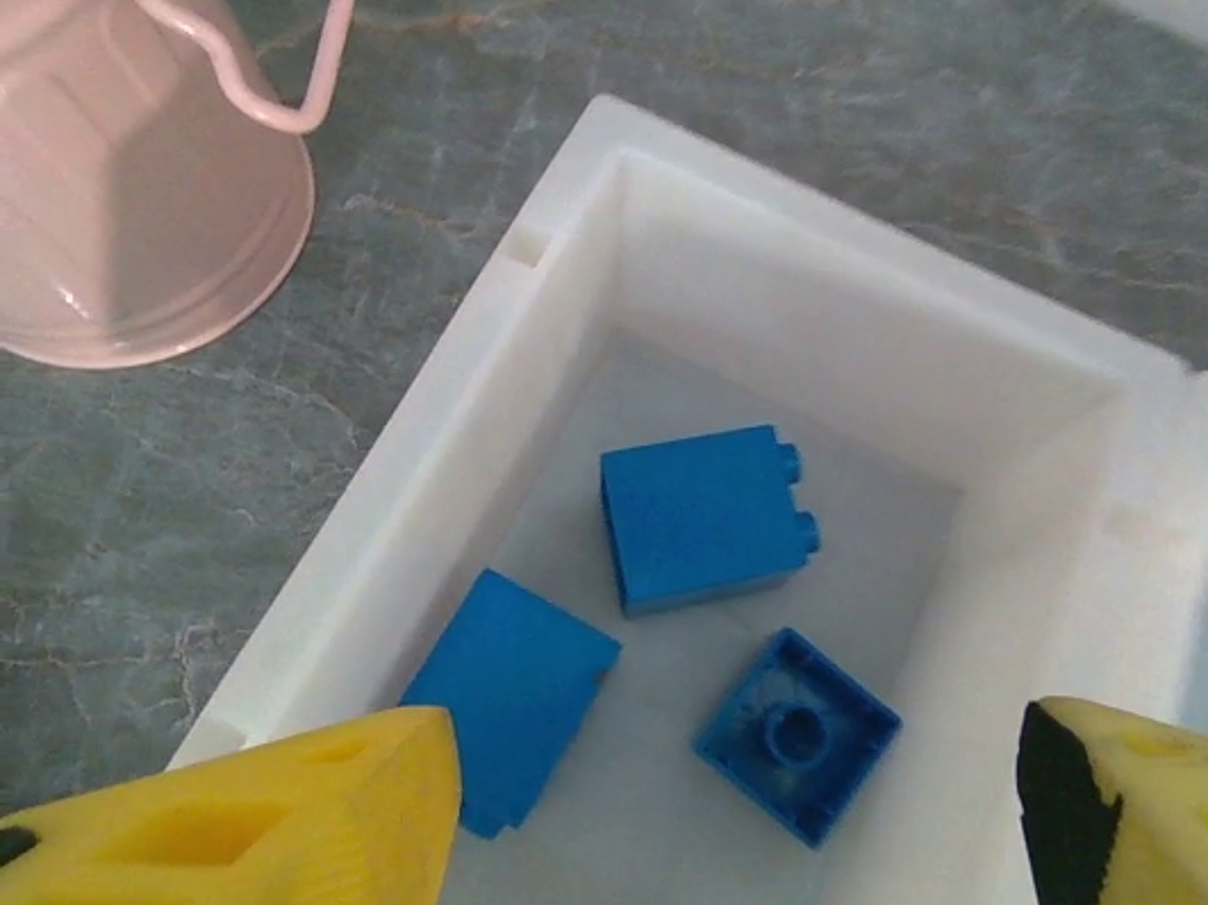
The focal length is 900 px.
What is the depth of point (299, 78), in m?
0.25
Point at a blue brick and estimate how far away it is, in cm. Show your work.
Position in the image: (706, 524)
Edges: (610, 536), (793, 499)
Span in pixels = √((793 − 610)² + (536 − 499)²) = 187 px
Real span ≈ 3.9 cm
Distance from the camera = focal length × real span ÷ span in pixels = 900 × 3.9 ÷ 187 = 18.8 cm
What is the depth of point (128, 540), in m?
0.20
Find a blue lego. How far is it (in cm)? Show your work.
Position in the image: (801, 733)
Edges: (736, 689), (862, 783)
Span in pixels = √((862 − 736)² + (783 − 689)²) = 157 px
Real span ≈ 3.2 cm
Distance from the camera = focal length × real span ÷ span in pixels = 900 × 3.2 ÷ 157 = 18.3 cm
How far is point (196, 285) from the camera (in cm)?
20.3
